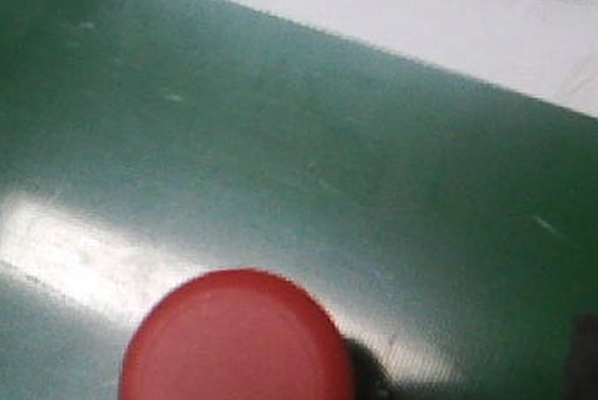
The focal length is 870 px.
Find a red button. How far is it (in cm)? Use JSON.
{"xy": [238, 377], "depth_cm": 12.8}
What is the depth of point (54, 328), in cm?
21.9
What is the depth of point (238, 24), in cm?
23.4
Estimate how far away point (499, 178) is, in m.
0.212
